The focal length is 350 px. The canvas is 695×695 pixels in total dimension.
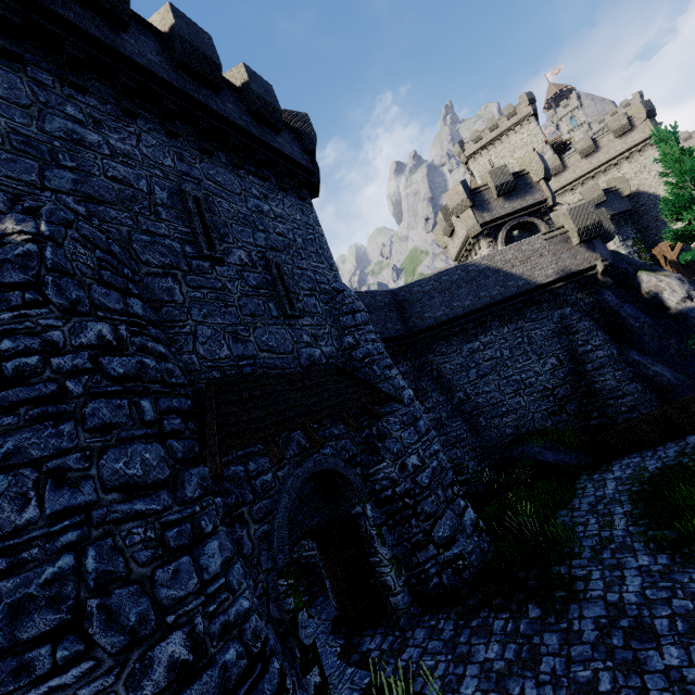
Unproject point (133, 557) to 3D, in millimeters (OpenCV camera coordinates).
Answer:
(-2463, 2413, 3990)

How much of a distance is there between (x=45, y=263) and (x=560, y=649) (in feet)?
34.2

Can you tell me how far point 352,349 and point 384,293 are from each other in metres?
7.34

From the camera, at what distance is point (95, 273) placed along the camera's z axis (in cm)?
552

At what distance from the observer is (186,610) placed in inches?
163

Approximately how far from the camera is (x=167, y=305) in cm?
682

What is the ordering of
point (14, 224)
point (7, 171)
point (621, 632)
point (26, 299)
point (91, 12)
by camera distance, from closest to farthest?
1. point (26, 299)
2. point (14, 224)
3. point (7, 171)
4. point (621, 632)
5. point (91, 12)

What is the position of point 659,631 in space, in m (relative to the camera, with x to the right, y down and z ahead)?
(5.11, 4.64, 5.68)

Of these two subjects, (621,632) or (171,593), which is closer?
(171,593)

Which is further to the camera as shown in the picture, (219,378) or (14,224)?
(219,378)

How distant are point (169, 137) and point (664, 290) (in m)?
21.8

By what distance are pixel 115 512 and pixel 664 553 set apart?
1048 cm

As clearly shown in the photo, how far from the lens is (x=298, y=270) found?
35.9 ft

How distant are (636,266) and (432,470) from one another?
17739mm

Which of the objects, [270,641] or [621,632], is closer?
[270,641]

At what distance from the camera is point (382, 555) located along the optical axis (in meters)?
8.72

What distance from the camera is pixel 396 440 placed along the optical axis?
33.0 ft

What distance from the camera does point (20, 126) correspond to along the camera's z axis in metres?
5.96

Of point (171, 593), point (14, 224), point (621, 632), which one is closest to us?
point (171, 593)

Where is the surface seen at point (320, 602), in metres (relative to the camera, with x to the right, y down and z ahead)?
(-0.83, 7.98, 10.88)

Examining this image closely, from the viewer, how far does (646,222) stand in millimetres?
33656

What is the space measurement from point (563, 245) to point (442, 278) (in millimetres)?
6390

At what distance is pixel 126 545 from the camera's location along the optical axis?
4008 millimetres
